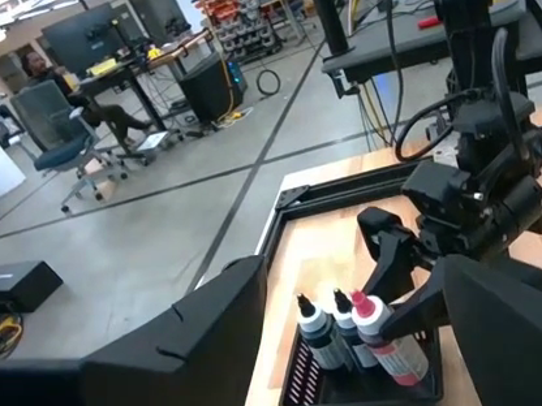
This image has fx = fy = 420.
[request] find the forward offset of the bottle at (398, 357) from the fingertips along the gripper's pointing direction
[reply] 18.5cm
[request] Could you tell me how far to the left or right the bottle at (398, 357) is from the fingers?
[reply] Right by 5.4cm
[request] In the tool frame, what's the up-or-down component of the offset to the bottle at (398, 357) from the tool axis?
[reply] Down by 18.7cm
